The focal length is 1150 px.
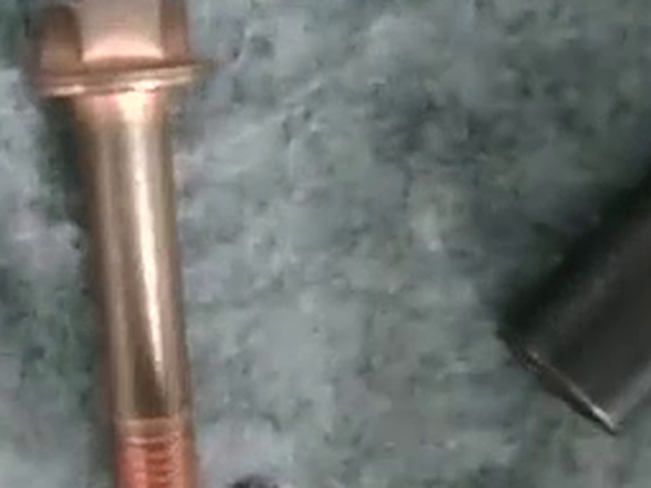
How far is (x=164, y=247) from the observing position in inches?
4.76

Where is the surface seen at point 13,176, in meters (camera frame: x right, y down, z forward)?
(-0.034, -0.008, 0.124)

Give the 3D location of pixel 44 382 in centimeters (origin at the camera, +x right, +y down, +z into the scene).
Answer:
(-3.2, 1.6, 12.7)

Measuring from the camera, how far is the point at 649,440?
0.138 meters

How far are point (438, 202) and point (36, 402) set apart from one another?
1.99 inches

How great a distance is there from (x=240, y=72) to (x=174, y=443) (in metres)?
0.041

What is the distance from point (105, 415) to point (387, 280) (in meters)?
0.036

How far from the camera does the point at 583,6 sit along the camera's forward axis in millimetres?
132

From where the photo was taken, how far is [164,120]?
120mm

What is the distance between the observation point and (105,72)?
114 mm

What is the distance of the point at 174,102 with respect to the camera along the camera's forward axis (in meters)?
0.126

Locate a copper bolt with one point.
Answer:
[125,245]

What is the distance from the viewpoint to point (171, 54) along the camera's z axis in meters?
0.116

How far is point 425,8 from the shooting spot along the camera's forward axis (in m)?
0.129
